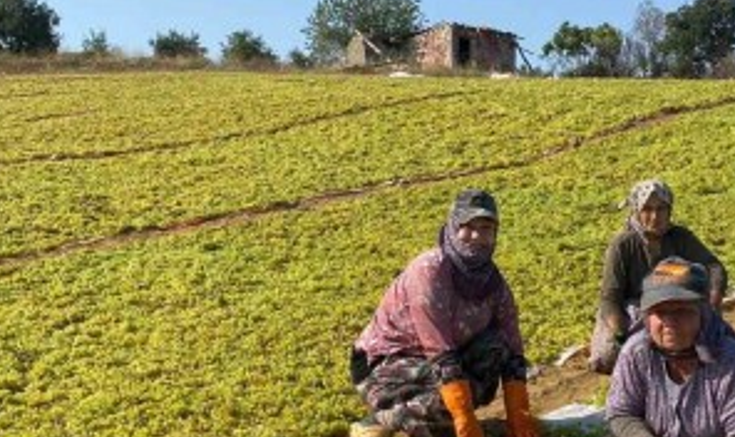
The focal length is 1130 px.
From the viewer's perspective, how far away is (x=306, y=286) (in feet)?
39.3

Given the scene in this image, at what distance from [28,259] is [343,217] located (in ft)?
13.3

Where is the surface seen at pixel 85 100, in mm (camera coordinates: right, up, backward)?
(-7064, 2948, -29192)

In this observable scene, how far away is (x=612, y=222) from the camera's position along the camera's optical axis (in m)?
14.2

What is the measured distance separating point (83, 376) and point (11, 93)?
23505mm

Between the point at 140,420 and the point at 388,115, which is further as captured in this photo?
the point at 388,115

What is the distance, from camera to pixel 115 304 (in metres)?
11.7

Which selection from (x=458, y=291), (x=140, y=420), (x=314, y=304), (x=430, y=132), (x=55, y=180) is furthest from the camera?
(x=430, y=132)

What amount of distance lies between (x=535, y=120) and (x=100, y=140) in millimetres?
8601

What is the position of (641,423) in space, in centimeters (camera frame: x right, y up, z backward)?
(126, -94, -507)

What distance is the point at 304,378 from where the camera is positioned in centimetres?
911

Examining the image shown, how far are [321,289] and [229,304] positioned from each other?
1001 millimetres

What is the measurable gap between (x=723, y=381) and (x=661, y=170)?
12.5 metres

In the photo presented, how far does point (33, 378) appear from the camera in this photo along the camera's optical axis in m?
9.55

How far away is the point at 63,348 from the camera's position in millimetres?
10311

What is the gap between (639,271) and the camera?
7.71m

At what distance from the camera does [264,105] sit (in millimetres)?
26650

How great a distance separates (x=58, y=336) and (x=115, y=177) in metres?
8.45

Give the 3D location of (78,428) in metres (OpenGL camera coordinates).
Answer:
(-2.08, -1.52, -8.27)

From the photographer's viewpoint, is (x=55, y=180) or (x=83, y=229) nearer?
(x=83, y=229)

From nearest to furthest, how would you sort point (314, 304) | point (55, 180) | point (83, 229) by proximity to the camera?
point (314, 304) → point (83, 229) → point (55, 180)

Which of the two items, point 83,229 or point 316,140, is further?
point 316,140

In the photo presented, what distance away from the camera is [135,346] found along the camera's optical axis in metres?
10.3
